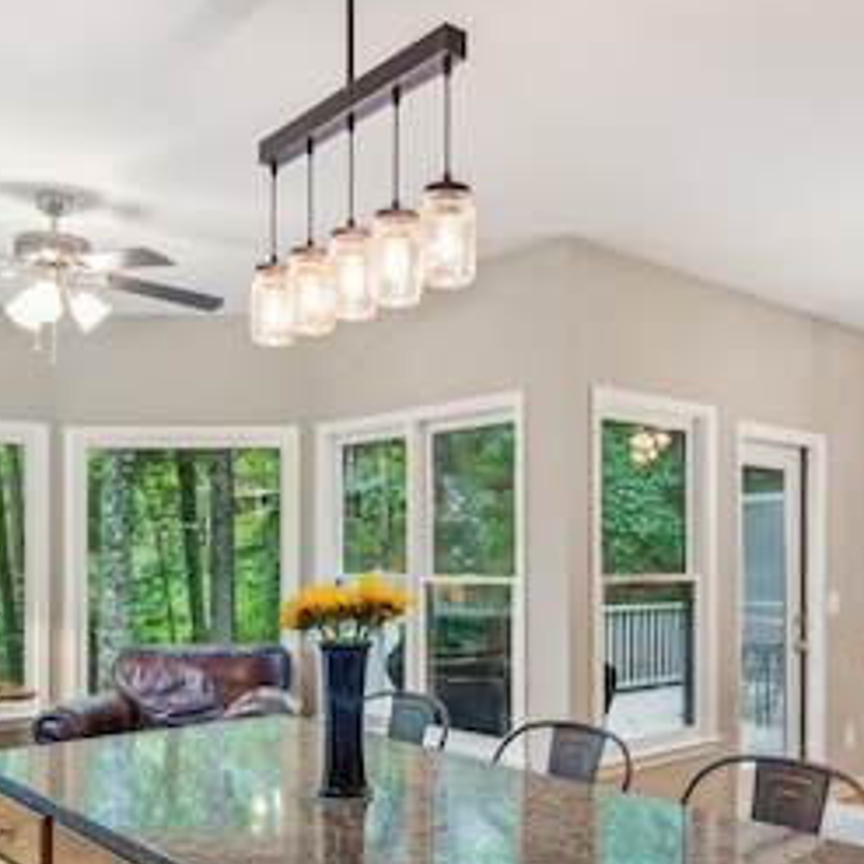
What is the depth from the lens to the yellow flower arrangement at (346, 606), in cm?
223.2
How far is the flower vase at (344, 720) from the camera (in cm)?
222.1
